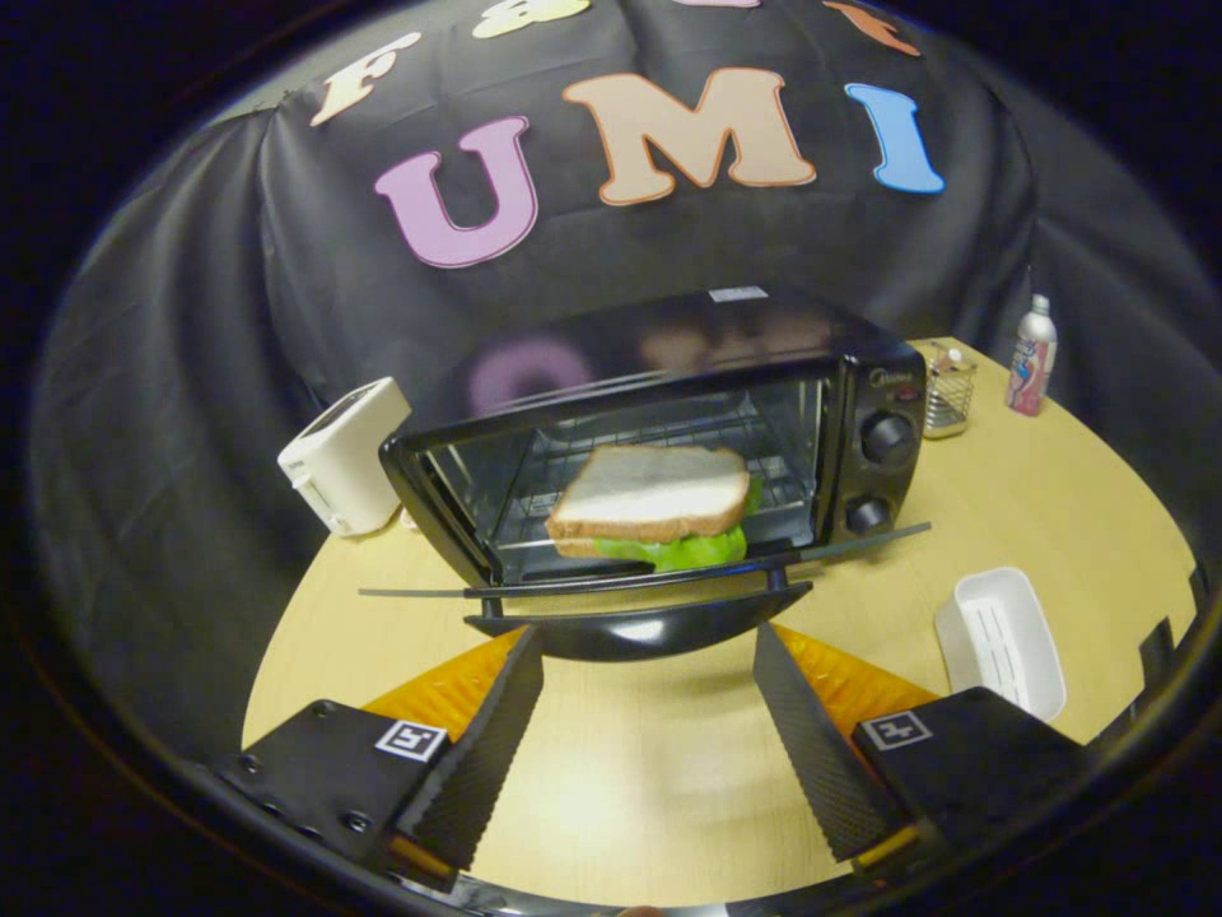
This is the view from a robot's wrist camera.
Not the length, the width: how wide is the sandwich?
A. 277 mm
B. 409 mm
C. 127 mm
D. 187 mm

C. 127 mm

